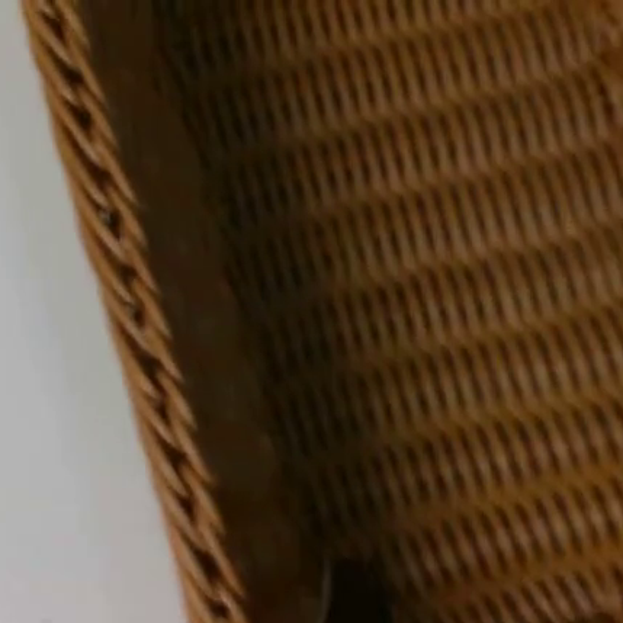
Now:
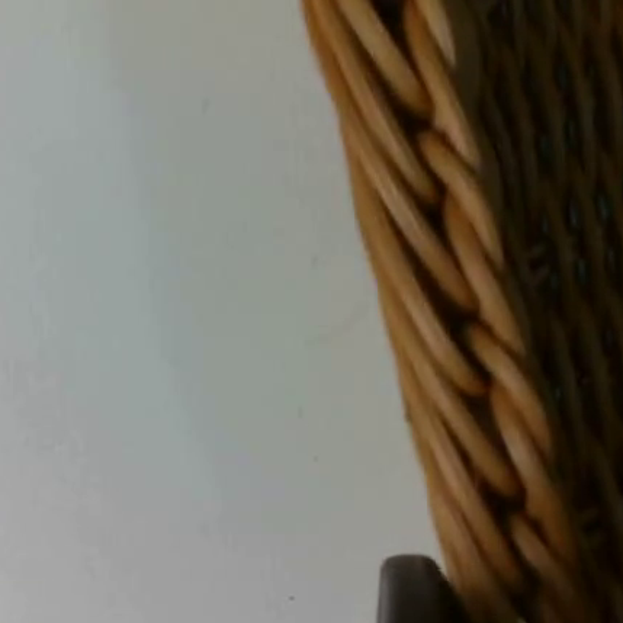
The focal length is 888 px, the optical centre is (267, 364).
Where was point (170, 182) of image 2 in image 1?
[76, 309]
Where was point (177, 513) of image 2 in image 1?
[78, 509]
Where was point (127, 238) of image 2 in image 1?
[50, 343]
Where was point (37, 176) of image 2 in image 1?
out of view
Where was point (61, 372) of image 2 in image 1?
[9, 424]
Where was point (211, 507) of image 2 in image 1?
[99, 505]
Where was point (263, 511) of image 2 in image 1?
[131, 506]
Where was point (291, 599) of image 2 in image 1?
[148, 562]
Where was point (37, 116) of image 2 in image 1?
out of view
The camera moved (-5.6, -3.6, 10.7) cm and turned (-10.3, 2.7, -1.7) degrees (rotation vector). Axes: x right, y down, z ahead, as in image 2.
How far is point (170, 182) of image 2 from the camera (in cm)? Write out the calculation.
In image 1: (76, 309)
Lens distortion: small
With the camera's turn undone = (76, 309) rotated by (10.3, -2.7, 1.7) degrees = (30, 137)
Shift in x = 30 - 170 = -140 px
Pixels from centre = 30 - 267 = -237 px
Depth = (focal length * move right - pixels from centre * move ahead) / shift = (888 * (-5.6) - (-237) * 10.7) / (-140) = (-4972.8 - (-2535.9)) / (-140) = -2436.9 / (-140) = 17.4 cm
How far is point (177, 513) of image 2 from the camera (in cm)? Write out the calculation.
In image 1: (78, 509)
Lens distortion: small
With the camera's turn undone = (78, 509) rotated by (10.3, -2.7, 1.7) degrees = (34, 343)
Shift in y = 343 - 513 = -170 px
Pixels from centre = 343 - 364 = -21 px
Depth = (focal length * move down - pixels from centre * move ahead) / shift = (888 * (-3.6) - (-21) * 10.7) / (-170) = (-3196.8 - (-224.7)) / (-170) = -2972.1 / (-170) = 17.5 cm
